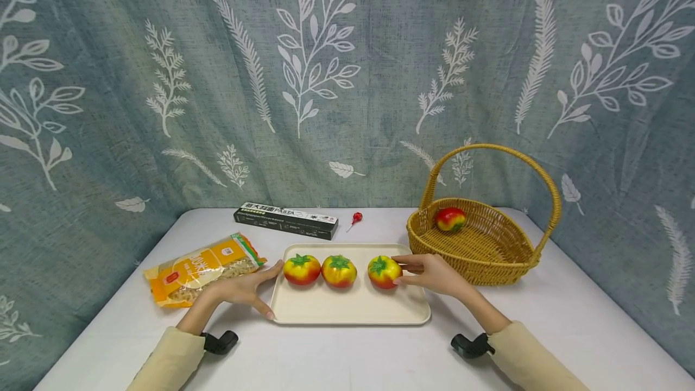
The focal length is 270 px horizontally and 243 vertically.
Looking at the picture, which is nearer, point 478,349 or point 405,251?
point 478,349

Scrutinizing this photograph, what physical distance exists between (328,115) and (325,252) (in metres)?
0.36

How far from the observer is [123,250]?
594 mm

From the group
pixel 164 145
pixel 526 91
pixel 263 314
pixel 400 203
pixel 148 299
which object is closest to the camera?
pixel 263 314

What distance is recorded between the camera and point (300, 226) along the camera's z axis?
0.70 meters

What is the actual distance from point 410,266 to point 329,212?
11.72 inches

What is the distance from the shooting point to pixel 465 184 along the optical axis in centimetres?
76.3

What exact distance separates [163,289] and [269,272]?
0.21 meters

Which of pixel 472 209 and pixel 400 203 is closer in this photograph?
pixel 472 209

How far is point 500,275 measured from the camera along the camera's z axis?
0.54 meters

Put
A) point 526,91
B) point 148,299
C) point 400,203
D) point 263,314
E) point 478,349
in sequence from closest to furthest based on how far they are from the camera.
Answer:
1. point 478,349
2. point 263,314
3. point 148,299
4. point 526,91
5. point 400,203

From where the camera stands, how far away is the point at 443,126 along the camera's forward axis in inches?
25.50

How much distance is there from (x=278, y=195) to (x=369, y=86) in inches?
16.04

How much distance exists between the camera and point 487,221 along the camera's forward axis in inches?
27.09

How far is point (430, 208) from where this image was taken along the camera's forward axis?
684 mm

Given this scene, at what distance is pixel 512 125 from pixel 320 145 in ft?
1.50

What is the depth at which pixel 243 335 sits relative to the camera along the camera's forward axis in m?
0.47

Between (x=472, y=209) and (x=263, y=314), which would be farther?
(x=472, y=209)

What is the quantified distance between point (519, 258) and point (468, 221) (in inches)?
6.21

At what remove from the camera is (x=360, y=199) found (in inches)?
30.89

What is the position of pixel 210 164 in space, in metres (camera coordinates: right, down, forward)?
(-0.344, -0.090, 0.719)

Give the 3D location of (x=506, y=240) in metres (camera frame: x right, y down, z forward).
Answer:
(0.394, 0.120, 0.633)

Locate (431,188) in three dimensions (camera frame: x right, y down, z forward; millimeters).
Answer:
(222, -16, 646)
